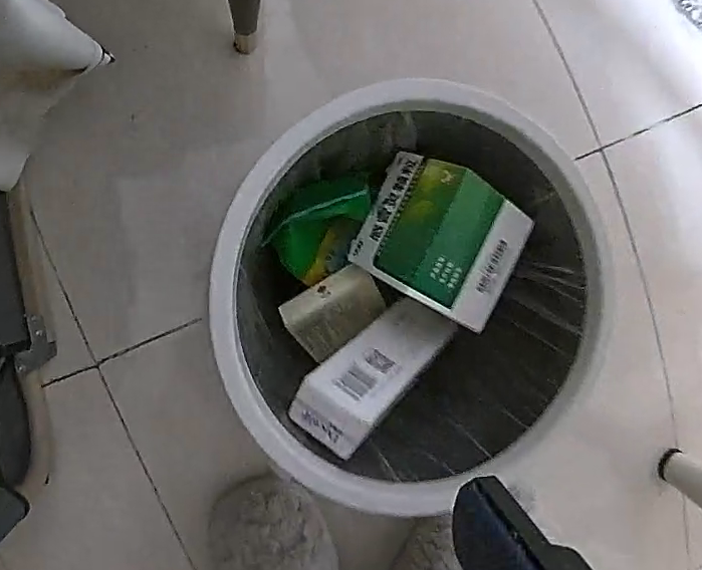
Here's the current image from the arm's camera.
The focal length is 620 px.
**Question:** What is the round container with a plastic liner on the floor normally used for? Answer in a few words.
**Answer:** Holding trash

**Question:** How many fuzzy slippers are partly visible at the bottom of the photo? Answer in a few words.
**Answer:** Two slippers

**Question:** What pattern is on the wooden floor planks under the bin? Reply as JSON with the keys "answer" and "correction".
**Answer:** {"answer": null, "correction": "The floor is not wooden planks; it is covered in pale tiles with dark joints."}

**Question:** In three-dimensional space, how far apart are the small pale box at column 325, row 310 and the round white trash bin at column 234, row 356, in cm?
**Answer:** Approx. 11.8 cm.

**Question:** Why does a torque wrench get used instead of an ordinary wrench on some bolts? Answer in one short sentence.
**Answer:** It lets you tighten a bolt to a specific torque, so it is neither too loose nor too tight.

